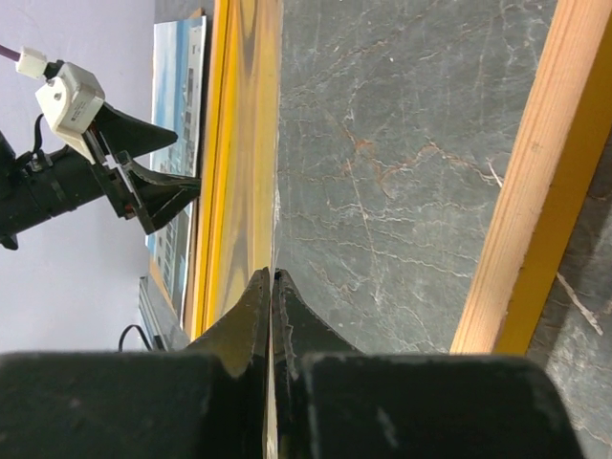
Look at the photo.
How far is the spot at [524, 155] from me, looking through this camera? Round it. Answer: 14 centimeters
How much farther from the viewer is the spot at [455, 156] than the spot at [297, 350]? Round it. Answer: 10 centimeters
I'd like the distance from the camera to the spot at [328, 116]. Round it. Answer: 25 centimeters
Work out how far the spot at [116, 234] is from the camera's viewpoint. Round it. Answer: 86 centimeters
